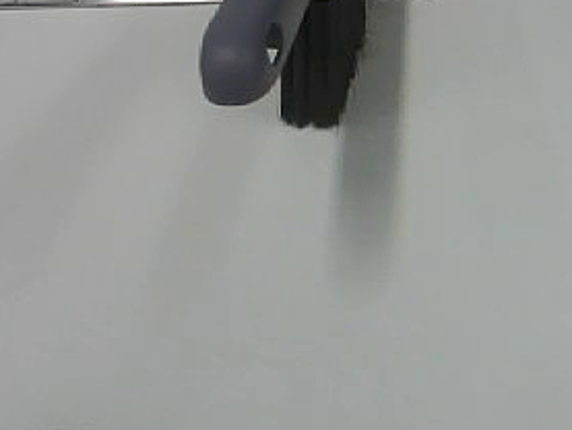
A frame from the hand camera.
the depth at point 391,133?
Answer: 55.3 cm
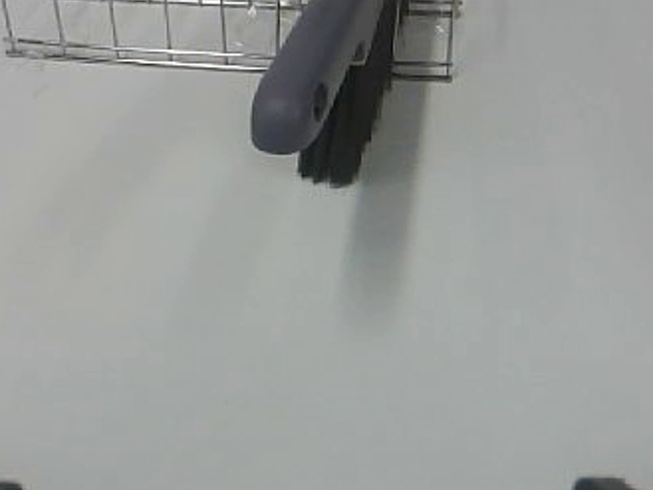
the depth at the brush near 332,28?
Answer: 46.7 cm
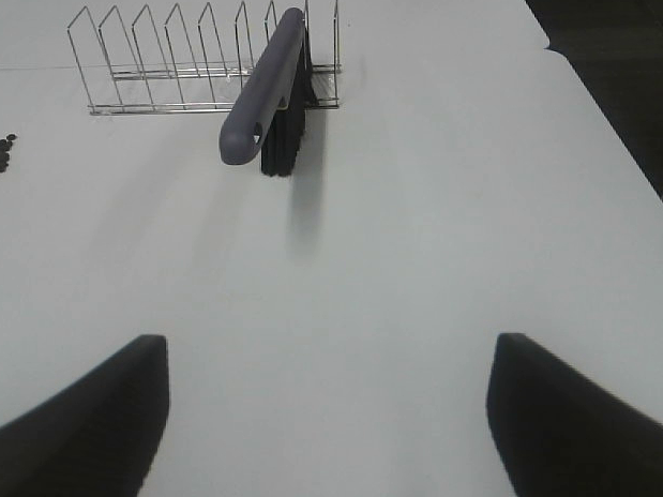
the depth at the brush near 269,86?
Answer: 45.5 cm
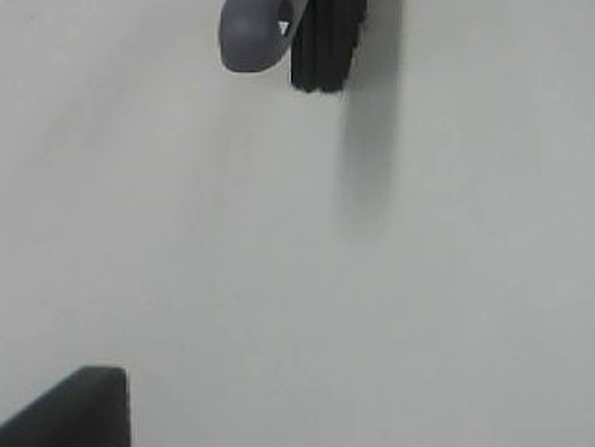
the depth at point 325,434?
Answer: 40.6 cm
